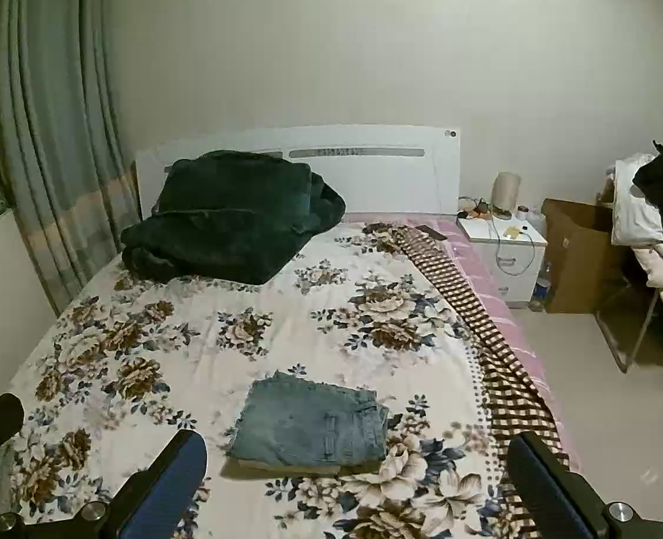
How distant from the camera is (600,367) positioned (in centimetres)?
149.2

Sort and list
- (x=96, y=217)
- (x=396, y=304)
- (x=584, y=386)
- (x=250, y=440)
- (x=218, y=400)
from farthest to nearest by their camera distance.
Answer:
(x=96, y=217) → (x=584, y=386) → (x=396, y=304) → (x=218, y=400) → (x=250, y=440)

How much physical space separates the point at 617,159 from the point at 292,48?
205.2 cm

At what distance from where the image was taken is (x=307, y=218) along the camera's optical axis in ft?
5.463

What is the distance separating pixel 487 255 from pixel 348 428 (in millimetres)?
1359

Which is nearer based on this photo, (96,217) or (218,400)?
(218,400)

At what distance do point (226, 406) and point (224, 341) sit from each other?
262mm

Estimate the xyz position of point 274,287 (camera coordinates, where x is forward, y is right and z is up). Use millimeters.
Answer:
(1331, -210, -63)

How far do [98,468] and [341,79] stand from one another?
1.916 m

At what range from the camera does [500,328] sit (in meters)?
1.057

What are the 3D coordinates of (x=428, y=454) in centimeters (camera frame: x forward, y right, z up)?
(70.2, 21.3, -40.2)

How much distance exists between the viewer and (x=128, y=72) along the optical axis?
65.68 inches

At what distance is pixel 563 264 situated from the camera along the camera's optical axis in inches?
68.15

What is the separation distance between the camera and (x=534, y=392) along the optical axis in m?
0.806

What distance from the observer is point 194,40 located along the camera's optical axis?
160.6 centimetres

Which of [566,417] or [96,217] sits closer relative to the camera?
[566,417]

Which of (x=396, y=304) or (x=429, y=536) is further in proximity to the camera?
(x=396, y=304)

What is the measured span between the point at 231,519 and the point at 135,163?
2.051m

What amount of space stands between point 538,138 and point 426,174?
73.6 centimetres

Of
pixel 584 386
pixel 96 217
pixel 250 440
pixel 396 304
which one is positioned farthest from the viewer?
pixel 96 217

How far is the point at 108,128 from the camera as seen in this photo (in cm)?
169.0

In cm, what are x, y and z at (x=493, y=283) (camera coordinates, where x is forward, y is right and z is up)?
(131.2, 62.7, -3.8)

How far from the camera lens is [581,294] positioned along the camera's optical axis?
5.868 ft
